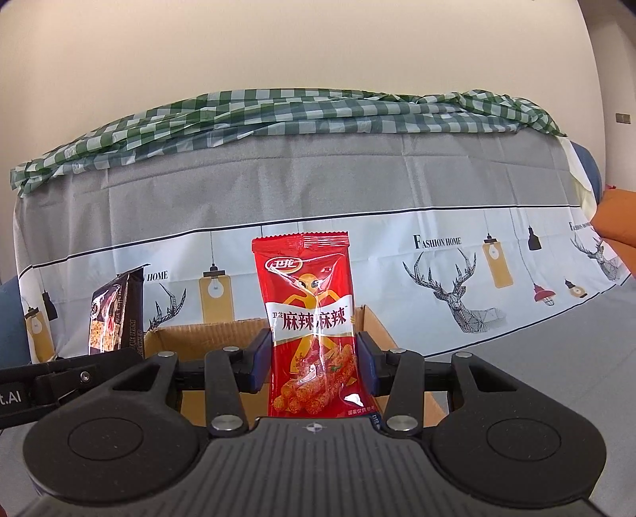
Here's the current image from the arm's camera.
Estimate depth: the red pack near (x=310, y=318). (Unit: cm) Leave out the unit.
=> 14.7
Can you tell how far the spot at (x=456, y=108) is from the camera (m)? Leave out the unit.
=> 0.634
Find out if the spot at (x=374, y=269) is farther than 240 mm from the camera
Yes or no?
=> yes
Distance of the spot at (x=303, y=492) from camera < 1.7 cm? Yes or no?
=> no
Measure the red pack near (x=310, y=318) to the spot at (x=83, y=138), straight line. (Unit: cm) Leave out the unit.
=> 68.2
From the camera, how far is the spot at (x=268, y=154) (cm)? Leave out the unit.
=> 54.7
